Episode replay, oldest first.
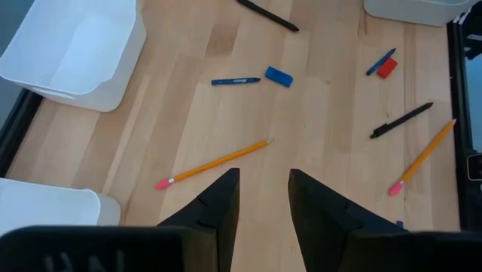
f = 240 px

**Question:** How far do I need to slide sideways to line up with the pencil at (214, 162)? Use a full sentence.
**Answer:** I need to move sideways to line up with the pencil at (214, 162), and the move is 5.6 cm left.

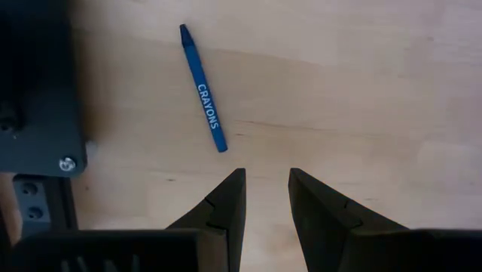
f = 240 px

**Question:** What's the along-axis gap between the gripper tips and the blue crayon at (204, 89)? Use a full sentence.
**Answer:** Only counting the approach direction, the blue crayon at (204, 89) is forward of the fingertip plane by 6.6 cm.

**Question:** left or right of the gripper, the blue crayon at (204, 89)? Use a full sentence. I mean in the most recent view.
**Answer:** Relative to my fingers, the blue crayon at (204, 89) is on my left.

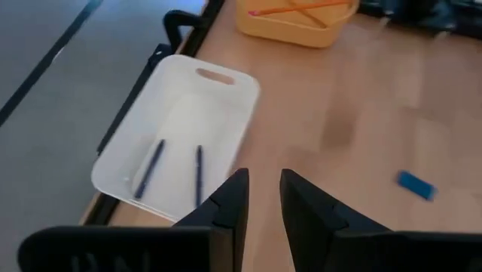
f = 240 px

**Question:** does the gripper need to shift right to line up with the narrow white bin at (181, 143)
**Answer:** No.

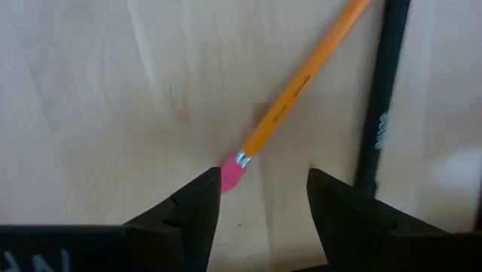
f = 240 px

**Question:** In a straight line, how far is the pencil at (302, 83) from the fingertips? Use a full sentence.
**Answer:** The gap between the jaw tips and the pencil at (302, 83) is about 4.8 cm.

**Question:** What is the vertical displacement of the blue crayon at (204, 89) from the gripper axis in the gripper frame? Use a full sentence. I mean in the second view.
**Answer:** The TCP, moving up or down in the tool frame to center on the blue crayon at (204, 89), needs to go 3.0 cm up.

